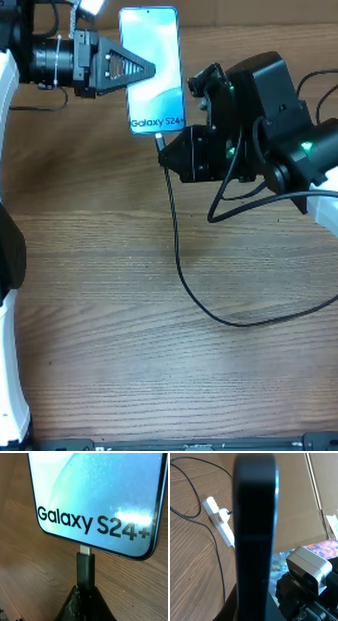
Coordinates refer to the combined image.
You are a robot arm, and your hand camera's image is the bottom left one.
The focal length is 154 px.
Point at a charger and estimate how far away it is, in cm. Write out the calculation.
Pixel: (85, 566)
Endpoints: (85, 547), (85, 589)
Span in pixels = 589 - 547 = 42 px
Actual span ≈ 2.4 cm
Distance = focal length × actual span / span in pixels = 154 × 2.4 / 42 = 8.8 cm
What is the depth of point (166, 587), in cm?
26.0
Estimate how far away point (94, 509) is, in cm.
7.3
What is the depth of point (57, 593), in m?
0.428
